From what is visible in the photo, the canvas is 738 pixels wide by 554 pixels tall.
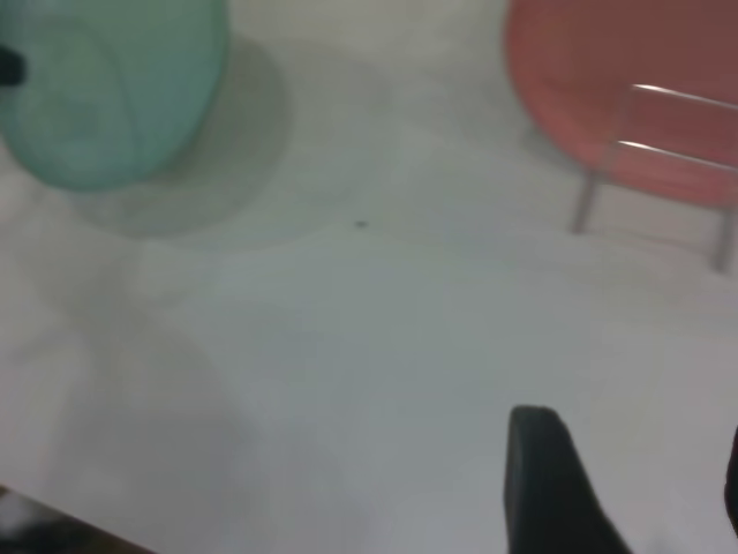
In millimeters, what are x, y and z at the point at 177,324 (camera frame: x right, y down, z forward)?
(-130, 29, 490)

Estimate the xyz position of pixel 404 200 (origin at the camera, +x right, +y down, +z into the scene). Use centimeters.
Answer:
(2.9, -5.7, 48.7)

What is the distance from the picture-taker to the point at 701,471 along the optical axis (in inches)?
14.83

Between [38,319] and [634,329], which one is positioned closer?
[634,329]

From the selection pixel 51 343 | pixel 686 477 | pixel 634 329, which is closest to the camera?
pixel 686 477

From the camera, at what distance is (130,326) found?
0.50 m

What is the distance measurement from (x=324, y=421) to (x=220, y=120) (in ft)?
0.85

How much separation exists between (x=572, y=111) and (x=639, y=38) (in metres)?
0.06

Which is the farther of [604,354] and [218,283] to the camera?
[218,283]

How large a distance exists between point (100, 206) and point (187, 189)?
72mm

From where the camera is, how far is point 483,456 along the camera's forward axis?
1.334ft

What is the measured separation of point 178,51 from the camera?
1.385ft

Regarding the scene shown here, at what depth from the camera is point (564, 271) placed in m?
0.44

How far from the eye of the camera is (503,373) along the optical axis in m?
0.42

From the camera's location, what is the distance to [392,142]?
508mm

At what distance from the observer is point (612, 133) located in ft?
1.43

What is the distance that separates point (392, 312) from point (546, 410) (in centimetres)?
11.3

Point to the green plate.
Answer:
(110, 92)
